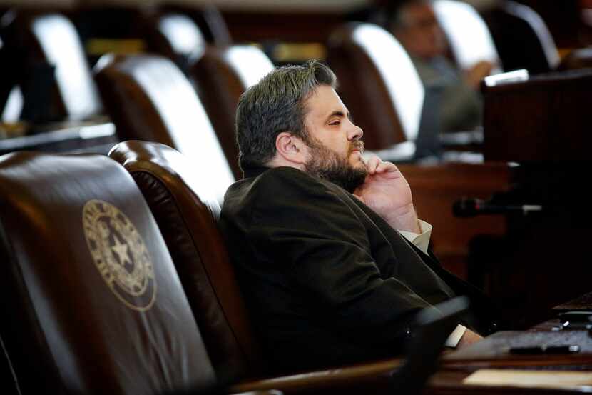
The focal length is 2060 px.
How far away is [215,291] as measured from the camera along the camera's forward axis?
11.0ft

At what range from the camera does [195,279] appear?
3.37 metres

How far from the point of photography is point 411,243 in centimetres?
383

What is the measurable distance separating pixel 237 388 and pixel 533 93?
99.3 inches

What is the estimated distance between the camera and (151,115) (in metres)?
4.75

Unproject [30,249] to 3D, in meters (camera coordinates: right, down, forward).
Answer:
(-0.35, 0.07, 2.68)

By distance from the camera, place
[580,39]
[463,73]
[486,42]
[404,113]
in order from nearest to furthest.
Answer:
[404,113] → [463,73] → [486,42] → [580,39]

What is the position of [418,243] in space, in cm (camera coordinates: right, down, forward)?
(24, 9, 400)

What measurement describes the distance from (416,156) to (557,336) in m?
3.80

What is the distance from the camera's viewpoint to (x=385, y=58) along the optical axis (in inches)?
331

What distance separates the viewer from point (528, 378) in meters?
2.54

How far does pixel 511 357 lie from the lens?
2750 mm

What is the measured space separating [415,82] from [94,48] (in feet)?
13.7

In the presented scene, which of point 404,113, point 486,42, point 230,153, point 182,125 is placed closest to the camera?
point 182,125

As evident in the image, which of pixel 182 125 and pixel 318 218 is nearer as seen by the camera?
pixel 318 218

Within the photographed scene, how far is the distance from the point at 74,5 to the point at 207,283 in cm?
981

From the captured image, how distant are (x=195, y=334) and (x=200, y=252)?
10.3 inches

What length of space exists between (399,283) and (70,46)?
6.85 meters

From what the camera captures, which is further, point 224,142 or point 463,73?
point 463,73

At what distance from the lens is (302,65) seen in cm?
381

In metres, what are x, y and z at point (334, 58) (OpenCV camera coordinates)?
(0.15, -0.55, 8.18)

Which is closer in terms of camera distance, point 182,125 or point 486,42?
point 182,125

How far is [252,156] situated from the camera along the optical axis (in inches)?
147
